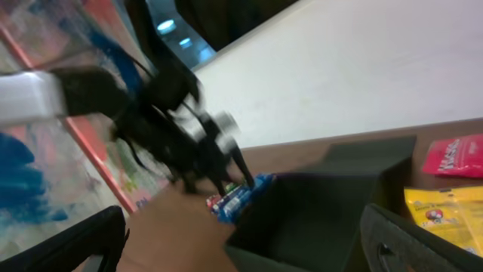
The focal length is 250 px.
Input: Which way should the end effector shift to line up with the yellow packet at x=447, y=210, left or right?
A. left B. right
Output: B.
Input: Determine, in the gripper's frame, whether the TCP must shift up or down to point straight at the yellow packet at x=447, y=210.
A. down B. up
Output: A.
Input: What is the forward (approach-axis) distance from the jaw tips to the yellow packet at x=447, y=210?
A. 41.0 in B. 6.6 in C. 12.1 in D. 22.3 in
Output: B.
